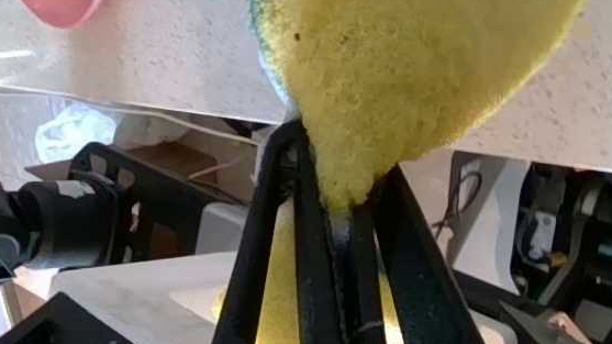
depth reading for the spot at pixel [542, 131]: 38.0 cm
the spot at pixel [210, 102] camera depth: 55.2 cm
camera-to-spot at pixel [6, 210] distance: 60.3 cm
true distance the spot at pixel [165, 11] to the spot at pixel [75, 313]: 29.3 cm
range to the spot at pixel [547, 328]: 47.4 cm
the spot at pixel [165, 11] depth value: 55.9 cm
